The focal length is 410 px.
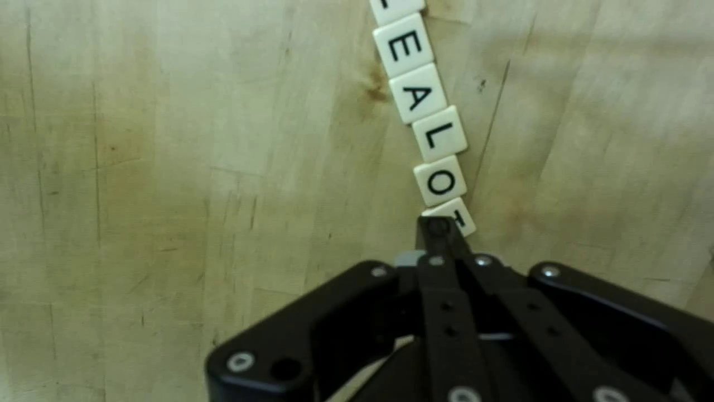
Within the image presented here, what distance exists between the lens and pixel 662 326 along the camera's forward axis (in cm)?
9.6

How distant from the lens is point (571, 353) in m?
0.08

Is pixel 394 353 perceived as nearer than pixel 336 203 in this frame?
Yes

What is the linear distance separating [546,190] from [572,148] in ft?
0.07

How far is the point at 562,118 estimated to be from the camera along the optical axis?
6.66 inches

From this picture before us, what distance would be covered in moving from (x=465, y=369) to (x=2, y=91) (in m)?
0.19

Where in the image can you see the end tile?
(466, 219)

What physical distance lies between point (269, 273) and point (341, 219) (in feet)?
0.14

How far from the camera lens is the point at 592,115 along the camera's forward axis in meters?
0.17

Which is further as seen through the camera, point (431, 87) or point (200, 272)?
point (200, 272)

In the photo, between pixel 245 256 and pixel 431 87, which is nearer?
pixel 431 87

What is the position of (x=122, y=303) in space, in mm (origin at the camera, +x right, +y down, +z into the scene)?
(-113, 48, 196)

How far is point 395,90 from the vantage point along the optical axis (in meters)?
0.16

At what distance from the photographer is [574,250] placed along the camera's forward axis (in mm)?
191

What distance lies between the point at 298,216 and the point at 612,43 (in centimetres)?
14.5

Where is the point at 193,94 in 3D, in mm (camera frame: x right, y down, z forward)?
(-66, -43, 163)

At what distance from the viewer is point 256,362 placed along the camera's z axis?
86 mm

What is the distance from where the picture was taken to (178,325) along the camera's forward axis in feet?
0.66
